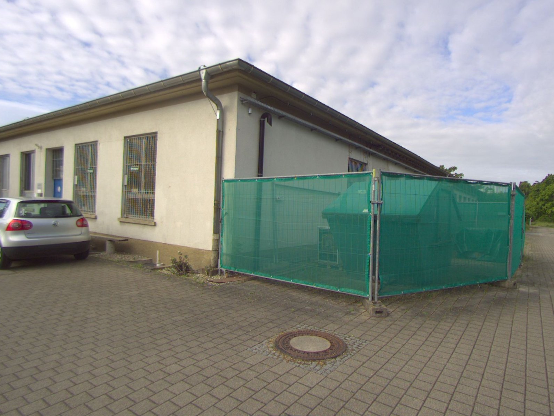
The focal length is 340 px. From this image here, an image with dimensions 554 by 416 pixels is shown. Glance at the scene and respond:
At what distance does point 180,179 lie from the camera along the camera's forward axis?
324 inches

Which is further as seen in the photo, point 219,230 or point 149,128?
point 149,128

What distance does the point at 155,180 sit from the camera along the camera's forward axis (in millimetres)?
8831

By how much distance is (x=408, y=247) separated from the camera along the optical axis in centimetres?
547

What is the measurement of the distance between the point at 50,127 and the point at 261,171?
965 cm

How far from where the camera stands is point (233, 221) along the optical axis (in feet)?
23.4

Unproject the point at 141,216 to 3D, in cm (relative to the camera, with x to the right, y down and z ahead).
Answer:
(-363, 22, 933)

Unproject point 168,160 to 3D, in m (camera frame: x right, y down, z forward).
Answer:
(-2.67, -1.12, 8.56)

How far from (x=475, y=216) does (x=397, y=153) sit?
957 cm

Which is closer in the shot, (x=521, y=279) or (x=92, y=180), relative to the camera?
(x=521, y=279)

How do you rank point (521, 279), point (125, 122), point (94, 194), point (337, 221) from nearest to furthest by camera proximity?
point (337, 221) < point (521, 279) < point (125, 122) < point (94, 194)

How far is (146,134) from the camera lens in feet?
30.2

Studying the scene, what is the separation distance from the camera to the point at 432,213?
5559 millimetres

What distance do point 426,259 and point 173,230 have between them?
5.76 metres

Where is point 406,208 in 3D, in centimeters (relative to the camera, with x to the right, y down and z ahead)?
(205, 1, 532)

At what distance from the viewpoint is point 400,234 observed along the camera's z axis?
544 centimetres

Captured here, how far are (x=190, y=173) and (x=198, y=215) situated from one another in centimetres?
99

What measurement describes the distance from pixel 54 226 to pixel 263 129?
198 inches

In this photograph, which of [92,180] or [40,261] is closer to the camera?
[40,261]

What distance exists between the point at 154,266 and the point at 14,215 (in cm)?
294

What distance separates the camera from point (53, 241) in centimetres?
761

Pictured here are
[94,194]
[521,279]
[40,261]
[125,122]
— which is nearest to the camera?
[521,279]

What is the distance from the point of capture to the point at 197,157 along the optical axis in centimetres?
787
